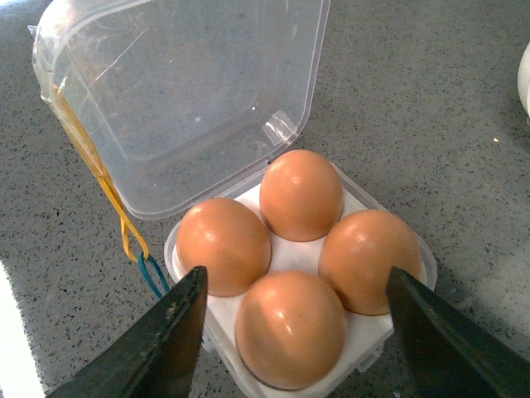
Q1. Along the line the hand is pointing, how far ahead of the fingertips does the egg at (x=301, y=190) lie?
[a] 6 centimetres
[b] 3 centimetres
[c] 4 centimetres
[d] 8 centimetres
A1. a

